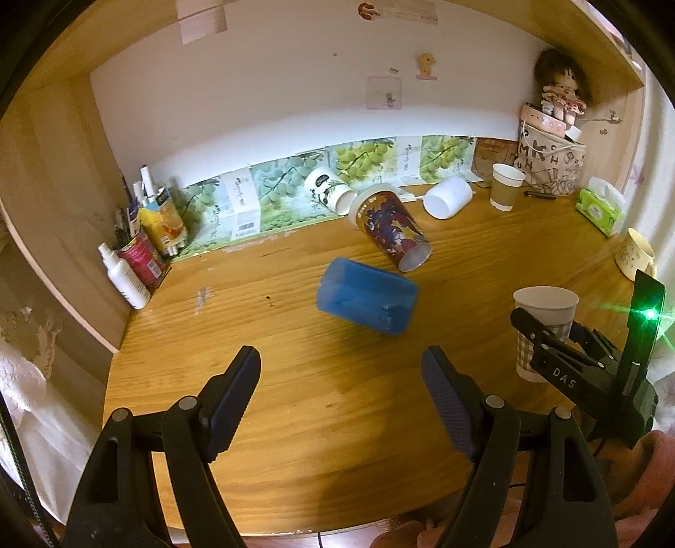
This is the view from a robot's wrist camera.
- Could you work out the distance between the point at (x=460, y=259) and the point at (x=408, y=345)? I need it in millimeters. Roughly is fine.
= 172
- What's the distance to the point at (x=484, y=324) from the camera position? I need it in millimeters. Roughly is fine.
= 284
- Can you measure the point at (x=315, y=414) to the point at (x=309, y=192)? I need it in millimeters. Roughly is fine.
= 379
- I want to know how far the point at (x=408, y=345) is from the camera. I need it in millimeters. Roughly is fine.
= 280
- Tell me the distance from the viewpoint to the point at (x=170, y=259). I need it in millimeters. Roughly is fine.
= 437
